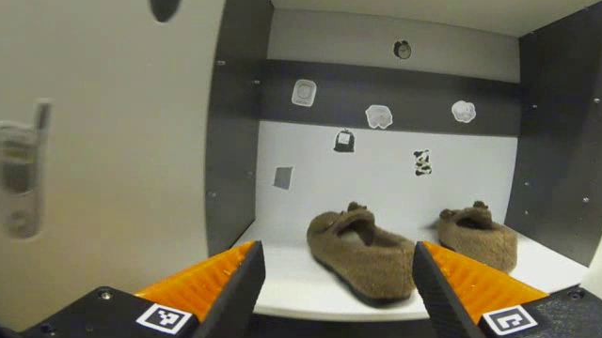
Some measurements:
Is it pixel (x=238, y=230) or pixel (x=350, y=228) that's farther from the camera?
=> It's pixel (x=238, y=230).
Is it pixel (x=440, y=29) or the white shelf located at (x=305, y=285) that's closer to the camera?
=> The white shelf located at (x=305, y=285) is the nearer one.
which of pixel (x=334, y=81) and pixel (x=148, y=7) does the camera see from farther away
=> I'd go with pixel (x=334, y=81).
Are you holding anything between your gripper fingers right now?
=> No, there is nothing held between my gripper fingers.
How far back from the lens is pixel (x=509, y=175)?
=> Depth: 48.3 cm.
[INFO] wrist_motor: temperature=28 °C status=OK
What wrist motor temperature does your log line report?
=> The log line reports a wrist motor temperature of 28 °C.
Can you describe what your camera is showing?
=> A pair of fuzzy slippers sits inside an open cabinet with stickers on its back wall, with my gripper's two fingers in the foreground.
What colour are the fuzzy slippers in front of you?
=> The slippers are brown.
